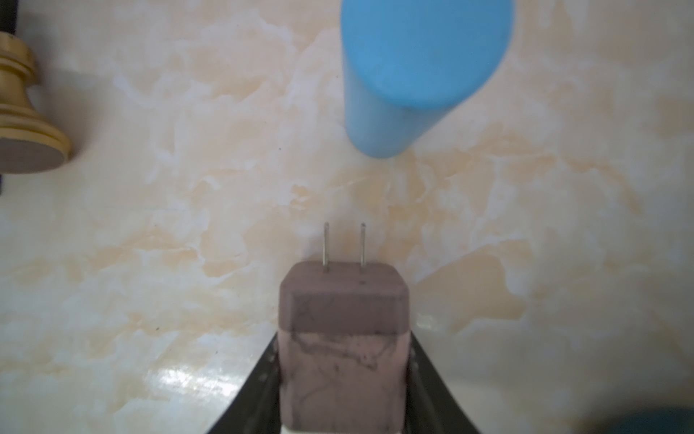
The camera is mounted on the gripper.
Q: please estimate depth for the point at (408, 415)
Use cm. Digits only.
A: 7.8
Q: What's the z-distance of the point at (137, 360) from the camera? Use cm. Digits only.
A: 10.3
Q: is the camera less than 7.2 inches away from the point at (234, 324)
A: yep
